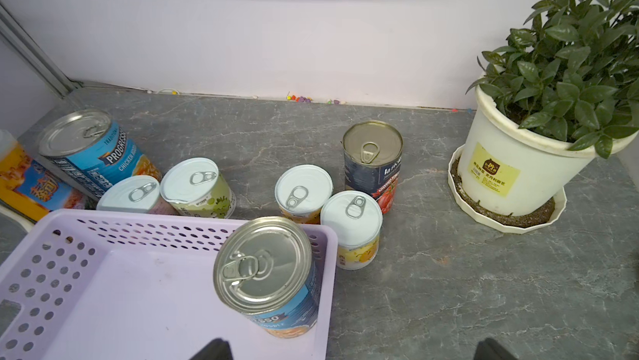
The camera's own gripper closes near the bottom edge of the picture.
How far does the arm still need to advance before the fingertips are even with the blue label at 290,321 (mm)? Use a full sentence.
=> The blue label at 290,321 lies ahead of the gripper tips, along the gripper axis, by 109 millimetres.
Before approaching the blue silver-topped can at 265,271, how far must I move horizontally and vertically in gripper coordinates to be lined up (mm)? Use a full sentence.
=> The sideways and vertical offset from the gripper's axis to the blue silver-topped can at 265,271 is 75 millimetres left and 57 millimetres down.
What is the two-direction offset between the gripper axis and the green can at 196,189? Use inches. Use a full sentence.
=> In the tool frame, pointing the fingers straight at the green can at 196,189 calls for a shift of 8.1 inches left and 1.7 inches down.
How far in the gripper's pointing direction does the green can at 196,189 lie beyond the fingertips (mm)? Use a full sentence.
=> The remaining forward travel before the fingers are even with the green can at 196,189 is 249 millimetres.
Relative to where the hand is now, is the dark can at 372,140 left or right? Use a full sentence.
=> To center on the dark can at 372,140, the arm must translate right.
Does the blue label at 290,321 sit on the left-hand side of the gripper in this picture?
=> yes
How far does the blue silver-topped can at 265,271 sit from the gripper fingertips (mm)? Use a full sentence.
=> The blue silver-topped can at 265,271 lies roughly 148 millimetres from the fingertips.
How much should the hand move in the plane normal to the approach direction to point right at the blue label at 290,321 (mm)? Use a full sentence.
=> The alignment correction needed for the blue label at 290,321 in the tool frame is 57 millimetres left and 108 millimetres down.
